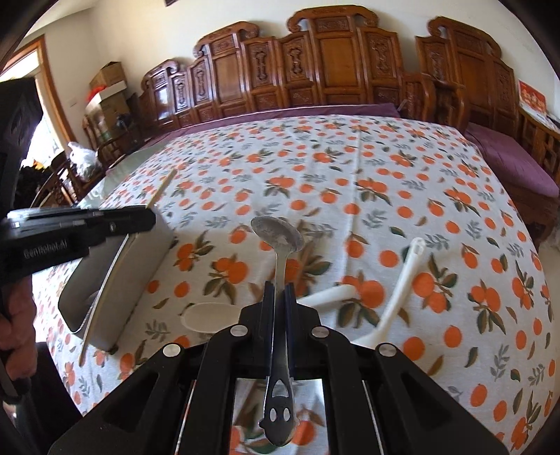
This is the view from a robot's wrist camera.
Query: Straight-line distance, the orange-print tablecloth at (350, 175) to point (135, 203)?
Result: approx 453 mm
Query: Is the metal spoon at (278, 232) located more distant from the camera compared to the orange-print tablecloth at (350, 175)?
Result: nope
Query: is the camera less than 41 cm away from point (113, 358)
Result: yep
